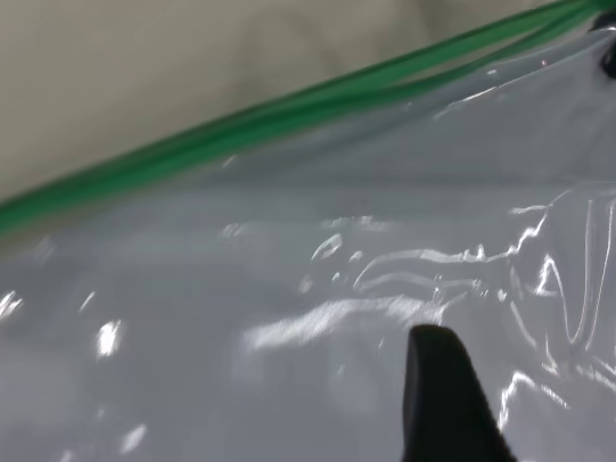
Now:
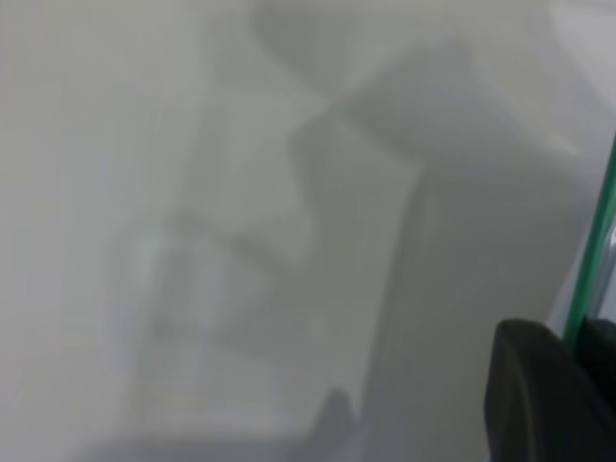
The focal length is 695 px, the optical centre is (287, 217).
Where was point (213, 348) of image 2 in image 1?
[267, 96]
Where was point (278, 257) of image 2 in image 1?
[332, 56]
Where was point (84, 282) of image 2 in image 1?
[197, 16]
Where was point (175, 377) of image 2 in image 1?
[236, 104]
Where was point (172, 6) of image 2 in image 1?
out of view
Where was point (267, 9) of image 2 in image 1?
out of view
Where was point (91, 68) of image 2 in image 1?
out of view
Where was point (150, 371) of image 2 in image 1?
[221, 93]
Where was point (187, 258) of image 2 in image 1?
[271, 30]
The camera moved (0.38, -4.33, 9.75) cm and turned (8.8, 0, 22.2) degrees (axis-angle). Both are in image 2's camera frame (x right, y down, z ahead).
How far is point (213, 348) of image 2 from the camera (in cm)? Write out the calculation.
Match in image 1: (267, 96)
Lens distortion: small
Corrected for the turn = (267, 96) rotated by (-8.8, 0, -22.2) degrees = (244, 218)
Disparity in y = 218 - 348 = -130 px
Pixels from centre = 218 - 217 = 1 px
Depth = (focal length · move down - pixels from centre · move ahead) / disparity = (695 · (-4.33) - 1 · 9.75) / (-130) = (-3009.35 - 9.75) / (-130) = -3019.1 / (-130) = 23.2 cm
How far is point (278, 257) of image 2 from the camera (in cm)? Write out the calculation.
Match in image 1: (332, 56)
Lens distortion: small
Corrected for the turn = (332, 56) rotated by (-8.8, 0, -22.2) degrees = (288, 158)
Disparity in y = 158 - 257 = -99 px
Pixels from centre = 158 - 217 = -59 px
Depth = (focal length · move down - pixels from centre · move ahead) / disparity = (695 · (-4.33) - (-59) · 9.75) / (-99) = (-3009.35 - (-575.25)) / (-99) = -2434.1 / (-99) = 24.6 cm
